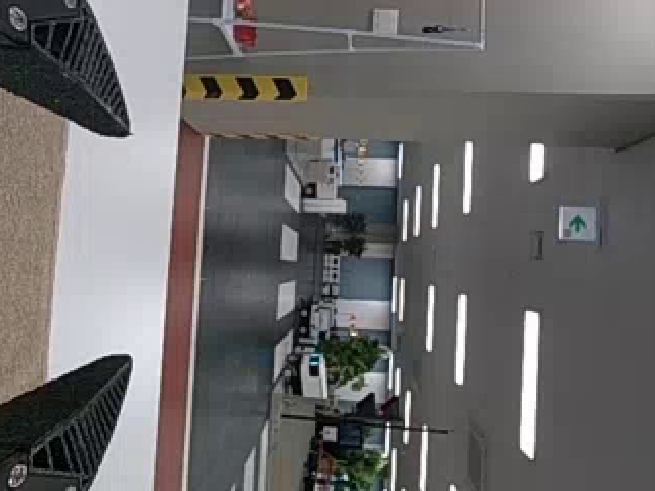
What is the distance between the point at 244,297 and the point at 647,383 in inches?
133.39

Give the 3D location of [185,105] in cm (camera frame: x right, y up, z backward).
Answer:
(-78.9, 77.6, -241.2)

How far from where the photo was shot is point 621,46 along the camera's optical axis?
6.843 feet

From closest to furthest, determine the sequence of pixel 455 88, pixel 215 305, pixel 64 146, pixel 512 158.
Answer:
1. pixel 64 146
2. pixel 455 88
3. pixel 215 305
4. pixel 512 158

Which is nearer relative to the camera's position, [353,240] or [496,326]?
[496,326]

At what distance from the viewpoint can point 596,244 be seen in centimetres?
306.2

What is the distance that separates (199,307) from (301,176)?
5476 mm

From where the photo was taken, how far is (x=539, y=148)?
4.040 meters

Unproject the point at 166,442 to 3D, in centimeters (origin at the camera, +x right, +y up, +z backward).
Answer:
(-104.7, -128.4, -282.9)

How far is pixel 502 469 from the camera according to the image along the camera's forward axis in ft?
15.024

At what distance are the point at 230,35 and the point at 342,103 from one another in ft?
2.123

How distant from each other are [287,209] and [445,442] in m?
4.441

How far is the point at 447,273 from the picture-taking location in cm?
761.7

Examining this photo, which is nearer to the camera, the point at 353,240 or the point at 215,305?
the point at 215,305

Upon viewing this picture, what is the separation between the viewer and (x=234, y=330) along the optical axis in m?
4.260

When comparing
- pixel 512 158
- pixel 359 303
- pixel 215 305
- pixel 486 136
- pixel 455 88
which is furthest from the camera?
pixel 359 303

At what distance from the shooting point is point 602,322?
295.8 centimetres

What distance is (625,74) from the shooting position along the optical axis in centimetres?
207.8

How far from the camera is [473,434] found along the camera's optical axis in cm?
559.9

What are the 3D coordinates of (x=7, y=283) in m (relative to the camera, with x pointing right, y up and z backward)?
(-0.228, -0.027, -0.302)

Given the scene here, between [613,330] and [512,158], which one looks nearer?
[613,330]

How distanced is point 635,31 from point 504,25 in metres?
0.577

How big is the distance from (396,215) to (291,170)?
5164 millimetres
